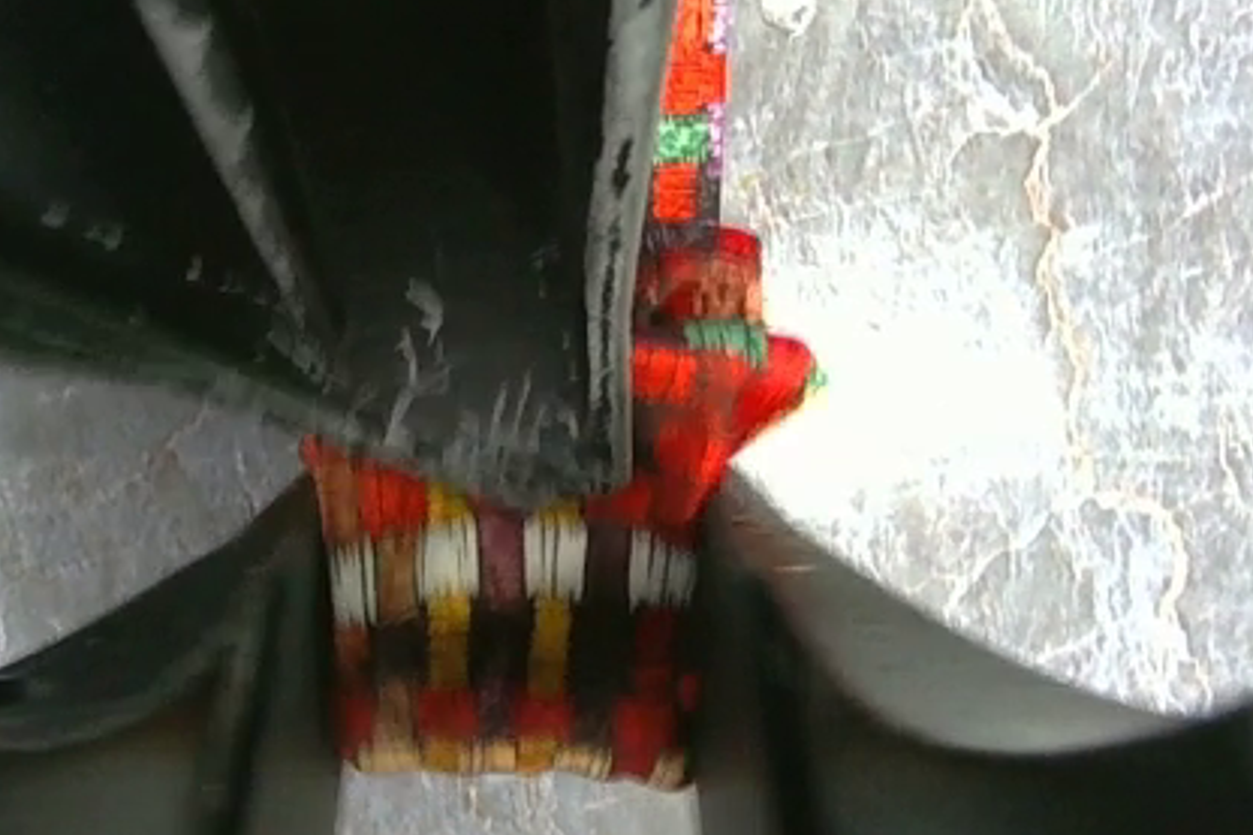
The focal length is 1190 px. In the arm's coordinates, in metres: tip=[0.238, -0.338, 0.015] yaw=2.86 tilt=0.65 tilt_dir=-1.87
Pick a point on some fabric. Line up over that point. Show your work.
Fabric: pixel (519, 643)
Where the gripper would land: (519, 465)
Gap right in the picture ≈ 0.000 m
Gap up in the picture ≈ -0.004 m
Picture right, in the arm's axes = (cos(yaw), sin(yaw)) = (cos(2.86), sin(2.86)) = (-0.961, 0.278)
Picture up, in the arm's axes = (-sin(yaw), cos(yaw)) = (-0.278, -0.961)
Move = gap right × picture right + gap up × picture up = 0.000 × (-0.961, 0.278) + (-0.004) × (-0.278, -0.961) = (0.001, 0.004) m
Target = tip + move = (0.238, -0.338) + (0.001, 0.004) = (0.239, -0.334) m
Length of the move = √(0.001² + 0.004²) = 0.004 m
Lined up to begin with (within 0.02 m)? 0.004 < 0.02, so yes
